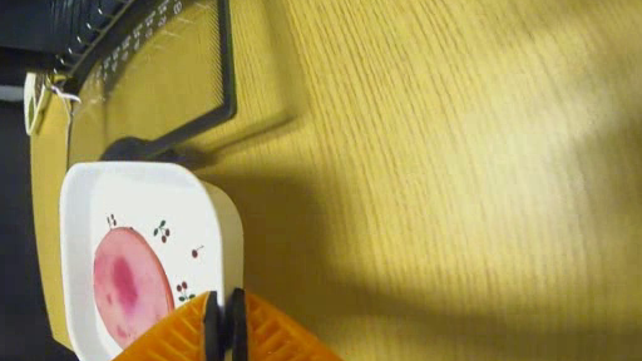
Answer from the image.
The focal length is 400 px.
Input: How far away does the point at (344, 83) sit from the point where this was shot? Report lengths in inches. Round it. Format: JSON
Output: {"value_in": 8}
Input: The point at (268, 206) and the point at (31, 88): which of them is farther from the lens? Format: JSON
Output: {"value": "point at (31, 88)"}
Input: Taking depth into account, what's the distance between the point at (268, 206) and the point at (523, 339)? Report lengths in inches. Round it. Format: JSON
Output: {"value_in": 6}
Input: Where along the depth axis is the point at (300, 90), counting from the camera? Report lengths in inches. Round it. Format: JSON
Output: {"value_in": 8}
Input: Compute the depth of the point at (381, 82) in camera coordinates. Report lengths in inches. Round it. Format: JSON
Output: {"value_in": 7}
Input: How far away from the viewer does the point at (19, 324) sit? Report lengths in inches. Round it. Format: JSON
Output: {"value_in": 25}
Input: Using depth, how far is the point at (344, 83) from the point at (19, 324)? Report lengths in inches. Round it. Format: JSON
Output: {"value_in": 35}
Input: please estimate depth for the point at (523, 339)
Report lengths in inches. Round it. Format: JSON
Output: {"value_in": 6}
